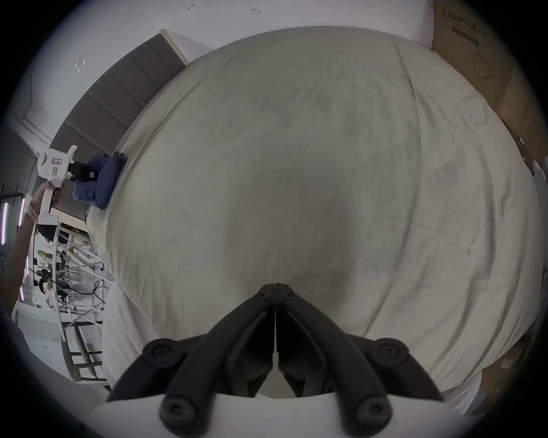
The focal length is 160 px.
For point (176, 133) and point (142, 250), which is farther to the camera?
point (176, 133)

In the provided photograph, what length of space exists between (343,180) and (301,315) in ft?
0.361

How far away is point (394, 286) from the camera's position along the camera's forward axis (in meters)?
0.094

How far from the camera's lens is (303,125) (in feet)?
0.521

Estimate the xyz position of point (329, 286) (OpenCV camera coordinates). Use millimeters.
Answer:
(41, 50, 109)

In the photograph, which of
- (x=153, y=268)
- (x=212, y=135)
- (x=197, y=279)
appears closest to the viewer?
(x=197, y=279)

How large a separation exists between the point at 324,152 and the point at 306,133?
3.3cm

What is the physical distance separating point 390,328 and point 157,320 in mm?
246

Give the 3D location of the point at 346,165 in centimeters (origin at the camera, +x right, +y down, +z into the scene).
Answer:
(6.5, -4.8, 13.2)

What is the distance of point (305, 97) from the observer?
0.570ft

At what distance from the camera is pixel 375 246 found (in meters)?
0.107

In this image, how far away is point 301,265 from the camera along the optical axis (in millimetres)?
120

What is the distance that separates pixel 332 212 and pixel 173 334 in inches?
8.36

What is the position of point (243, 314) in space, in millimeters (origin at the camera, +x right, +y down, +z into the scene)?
(-15, 47, 71)

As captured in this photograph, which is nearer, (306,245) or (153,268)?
(306,245)

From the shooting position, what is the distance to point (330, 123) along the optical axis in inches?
5.94

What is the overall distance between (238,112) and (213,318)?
0.851 feet

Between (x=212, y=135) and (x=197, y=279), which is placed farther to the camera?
(x=212, y=135)

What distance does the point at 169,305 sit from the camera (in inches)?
5.64

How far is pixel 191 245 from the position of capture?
0.156 meters

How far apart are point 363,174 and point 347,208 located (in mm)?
37

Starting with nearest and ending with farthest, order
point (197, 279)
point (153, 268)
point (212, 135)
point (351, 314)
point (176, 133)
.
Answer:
point (351, 314), point (197, 279), point (153, 268), point (212, 135), point (176, 133)

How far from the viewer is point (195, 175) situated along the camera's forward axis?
7.25 inches
